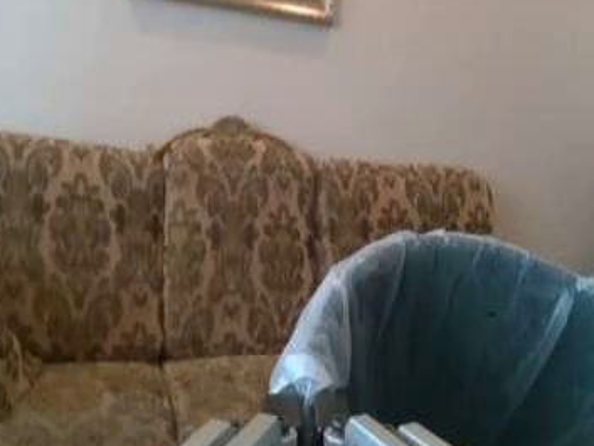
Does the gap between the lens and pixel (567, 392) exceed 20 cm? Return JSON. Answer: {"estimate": true}
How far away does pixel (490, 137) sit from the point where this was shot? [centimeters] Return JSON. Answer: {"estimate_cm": 255.7}
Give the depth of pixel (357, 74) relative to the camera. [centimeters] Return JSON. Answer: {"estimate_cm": 230.3}
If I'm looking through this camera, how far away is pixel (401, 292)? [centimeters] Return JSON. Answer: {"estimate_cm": 31.8}
